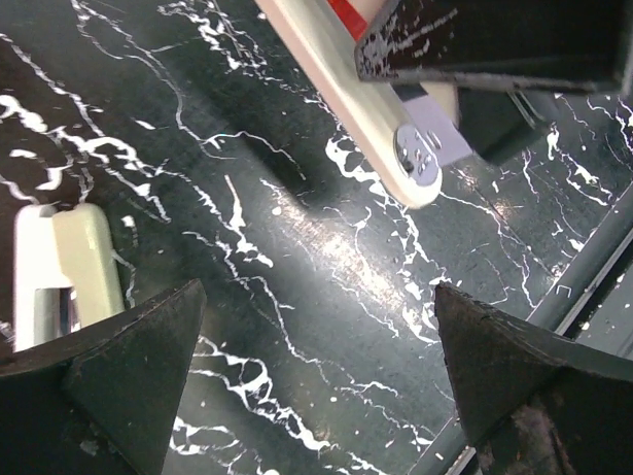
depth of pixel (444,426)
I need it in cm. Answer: 29.1
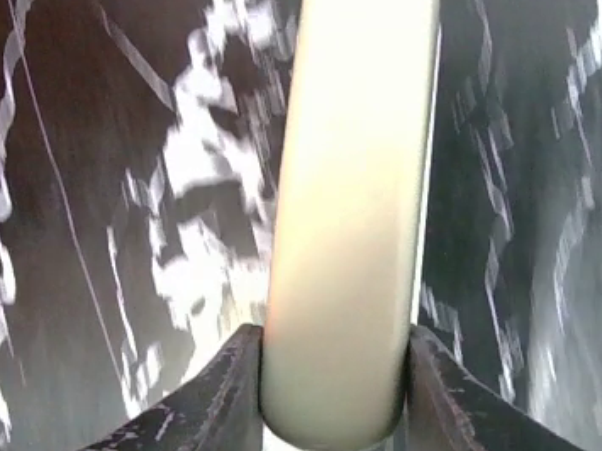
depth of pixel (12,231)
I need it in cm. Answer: 19.5
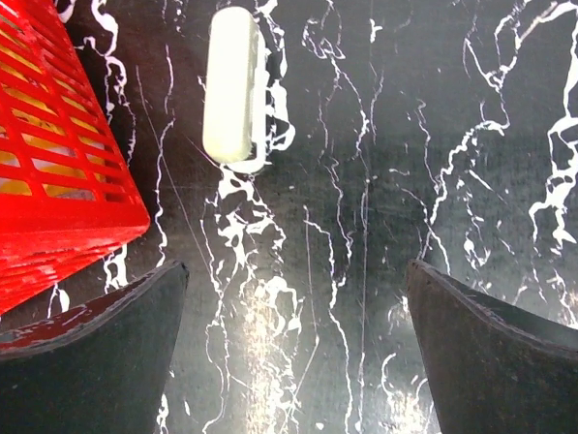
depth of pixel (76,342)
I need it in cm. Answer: 7.7
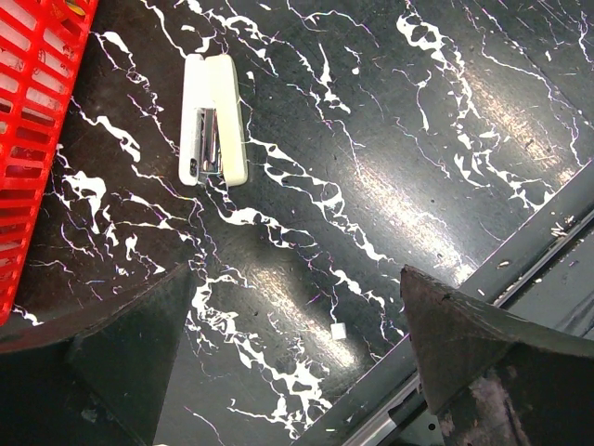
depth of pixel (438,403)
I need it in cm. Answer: 10.9
